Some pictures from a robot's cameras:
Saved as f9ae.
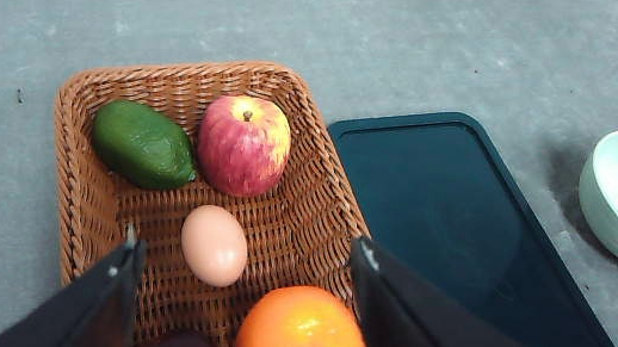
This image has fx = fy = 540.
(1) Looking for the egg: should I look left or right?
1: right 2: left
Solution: 2
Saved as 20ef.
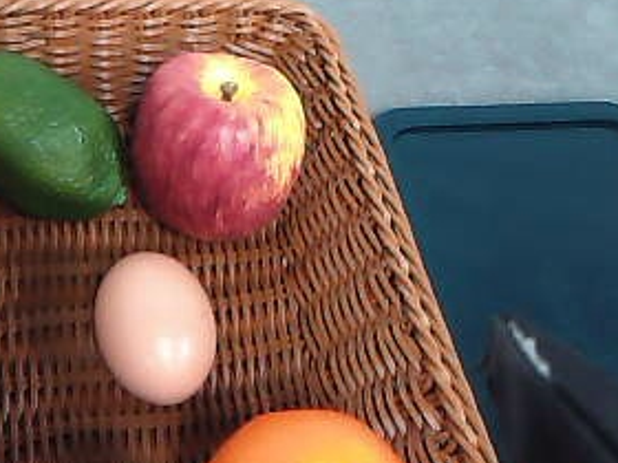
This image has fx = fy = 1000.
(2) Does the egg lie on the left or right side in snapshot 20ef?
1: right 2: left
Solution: 2
